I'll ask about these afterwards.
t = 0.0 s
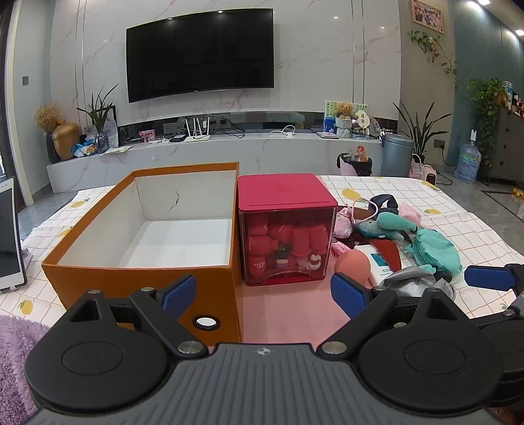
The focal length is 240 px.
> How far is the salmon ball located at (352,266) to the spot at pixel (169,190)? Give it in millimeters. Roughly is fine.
342
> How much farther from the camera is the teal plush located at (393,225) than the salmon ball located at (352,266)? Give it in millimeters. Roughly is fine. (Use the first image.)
69
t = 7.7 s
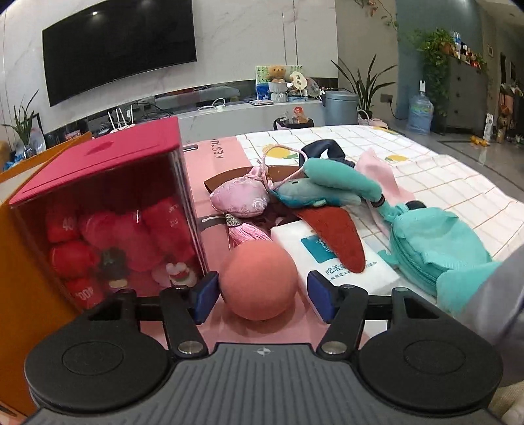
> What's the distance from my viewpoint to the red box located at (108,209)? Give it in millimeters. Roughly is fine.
121
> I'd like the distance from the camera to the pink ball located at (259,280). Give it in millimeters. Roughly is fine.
135
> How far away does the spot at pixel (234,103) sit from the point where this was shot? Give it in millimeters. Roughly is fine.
1669
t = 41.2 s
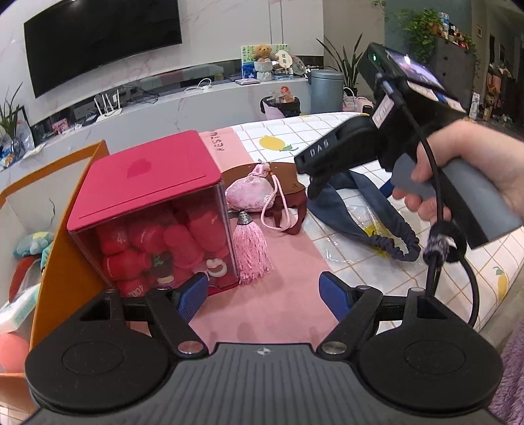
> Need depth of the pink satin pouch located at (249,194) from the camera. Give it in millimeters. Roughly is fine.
294
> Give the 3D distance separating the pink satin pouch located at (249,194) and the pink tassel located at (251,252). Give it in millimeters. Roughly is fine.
75
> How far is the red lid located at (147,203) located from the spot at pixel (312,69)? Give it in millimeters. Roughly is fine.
1862
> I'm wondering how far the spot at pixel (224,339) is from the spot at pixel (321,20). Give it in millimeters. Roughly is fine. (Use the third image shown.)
2226
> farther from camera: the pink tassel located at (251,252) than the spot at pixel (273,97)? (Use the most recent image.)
No.
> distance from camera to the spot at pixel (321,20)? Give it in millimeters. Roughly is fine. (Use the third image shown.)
1487
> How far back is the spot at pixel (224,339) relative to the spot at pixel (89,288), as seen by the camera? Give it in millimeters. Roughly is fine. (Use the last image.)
47
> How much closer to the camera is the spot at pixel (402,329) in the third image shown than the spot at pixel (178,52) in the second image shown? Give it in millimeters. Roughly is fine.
1232
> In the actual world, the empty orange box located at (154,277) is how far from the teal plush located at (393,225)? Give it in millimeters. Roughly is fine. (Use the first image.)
350
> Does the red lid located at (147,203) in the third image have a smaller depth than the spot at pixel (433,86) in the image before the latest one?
Yes.
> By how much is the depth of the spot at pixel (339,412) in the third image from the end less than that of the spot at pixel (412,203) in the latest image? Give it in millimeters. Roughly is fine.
138
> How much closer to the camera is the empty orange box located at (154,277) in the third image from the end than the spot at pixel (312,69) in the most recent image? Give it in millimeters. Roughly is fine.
1393
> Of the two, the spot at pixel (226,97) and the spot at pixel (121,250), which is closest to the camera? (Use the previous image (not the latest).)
spot at pixel (121,250)
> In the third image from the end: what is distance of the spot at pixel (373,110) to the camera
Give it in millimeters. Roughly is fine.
1816
